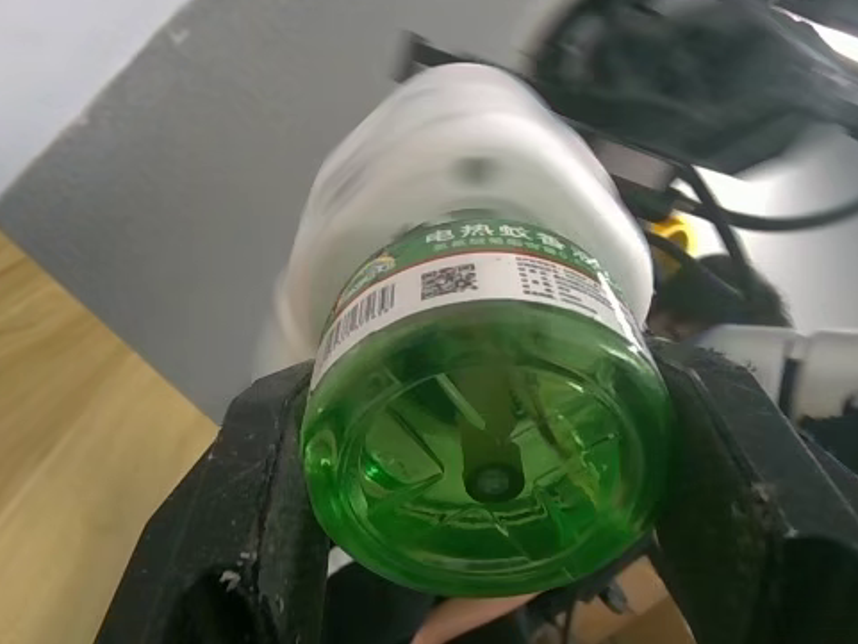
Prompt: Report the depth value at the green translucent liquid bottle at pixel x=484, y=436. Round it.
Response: 8 cm.

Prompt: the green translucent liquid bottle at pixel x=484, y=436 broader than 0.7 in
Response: Yep.

